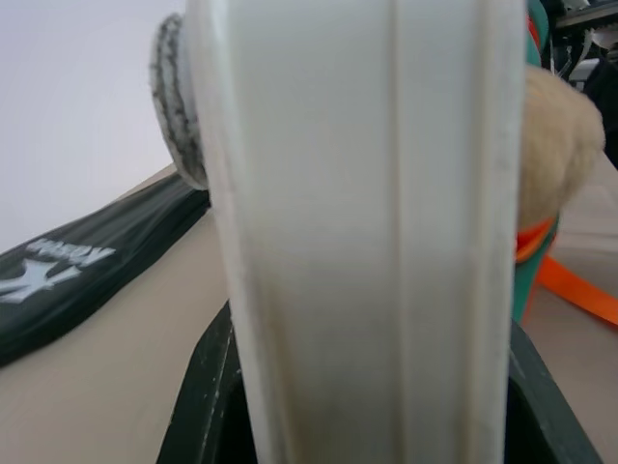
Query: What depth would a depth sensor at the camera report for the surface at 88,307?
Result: approx. 43.3 centimeters
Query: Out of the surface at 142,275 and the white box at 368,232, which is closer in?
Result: the white box at 368,232
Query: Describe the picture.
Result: A large, blurry white object fills the middle of a close-up view, with a long black item with a white star on the left and a fuzzy tan object and an orange strip on the right.
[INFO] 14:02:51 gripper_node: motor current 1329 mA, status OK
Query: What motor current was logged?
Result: 1329 mA
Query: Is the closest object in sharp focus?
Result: No, it's blurry.
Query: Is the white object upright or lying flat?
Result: It looks upright in the view, running from top to bottom.
